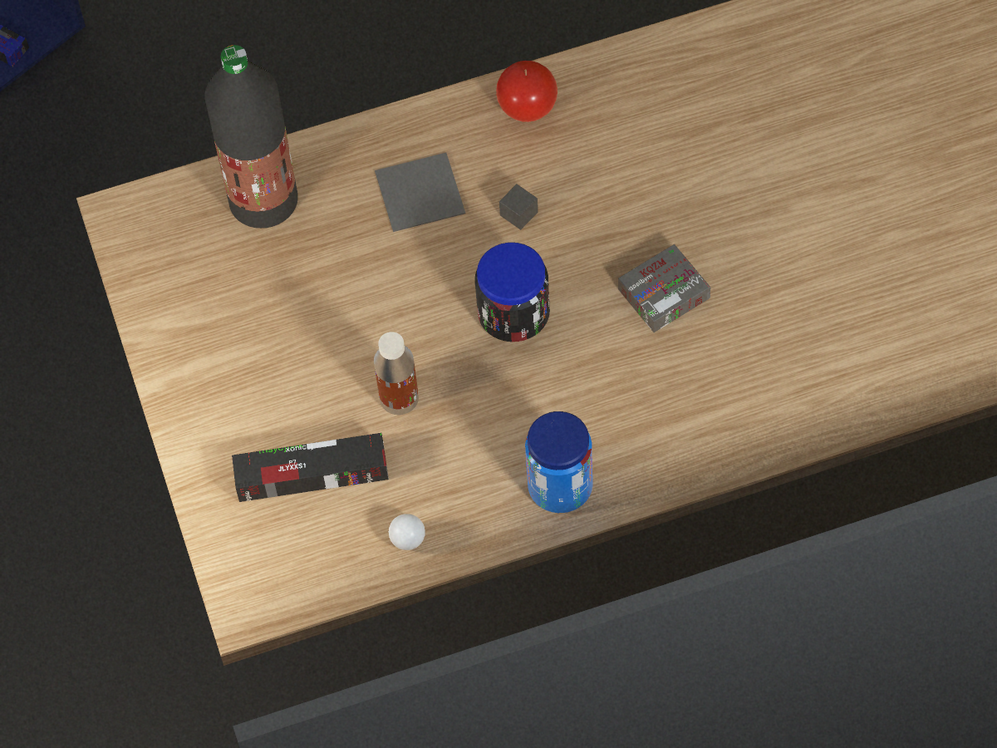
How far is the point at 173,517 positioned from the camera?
4.19 metres

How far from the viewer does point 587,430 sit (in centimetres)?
327.4

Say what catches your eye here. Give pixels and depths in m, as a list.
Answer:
- box (310,467): 3.360 m
- bottle (395,375): 3.349 m

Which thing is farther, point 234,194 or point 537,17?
point 537,17

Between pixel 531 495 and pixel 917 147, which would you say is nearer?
pixel 531 495

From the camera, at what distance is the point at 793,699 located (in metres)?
3.47

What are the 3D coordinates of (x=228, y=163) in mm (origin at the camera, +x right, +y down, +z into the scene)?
(-329, -256, 3455)

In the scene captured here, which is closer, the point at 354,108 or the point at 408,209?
the point at 408,209

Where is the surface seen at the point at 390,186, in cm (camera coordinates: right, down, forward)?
(-13.6, -23.7, 358.9)

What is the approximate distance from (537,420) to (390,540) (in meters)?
0.23

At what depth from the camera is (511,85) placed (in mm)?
3579

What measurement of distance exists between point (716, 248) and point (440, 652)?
853 mm

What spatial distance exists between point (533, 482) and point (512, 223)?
397 mm

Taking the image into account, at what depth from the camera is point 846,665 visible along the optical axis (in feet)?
11.24

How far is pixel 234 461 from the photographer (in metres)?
3.37

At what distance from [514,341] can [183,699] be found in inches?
35.55

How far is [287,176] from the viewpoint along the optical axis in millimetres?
3510

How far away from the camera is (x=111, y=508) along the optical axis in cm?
420.3
